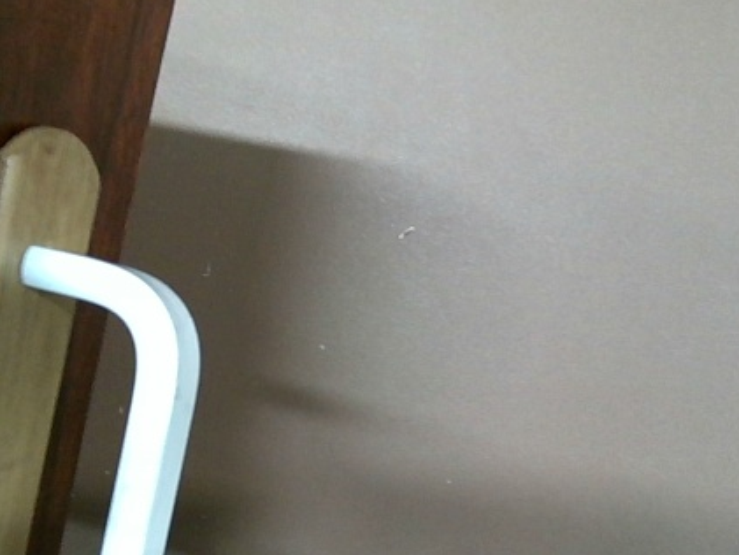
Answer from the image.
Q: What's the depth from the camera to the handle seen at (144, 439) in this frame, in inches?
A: The camera is 4.3 inches from the handle seen at (144, 439).
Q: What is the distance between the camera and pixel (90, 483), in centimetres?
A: It's 27.4 centimetres away.
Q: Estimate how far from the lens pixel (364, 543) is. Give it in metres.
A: About 0.260 metres from the camera.
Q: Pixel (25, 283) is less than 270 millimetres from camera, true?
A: yes
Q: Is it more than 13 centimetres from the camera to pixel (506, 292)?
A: yes
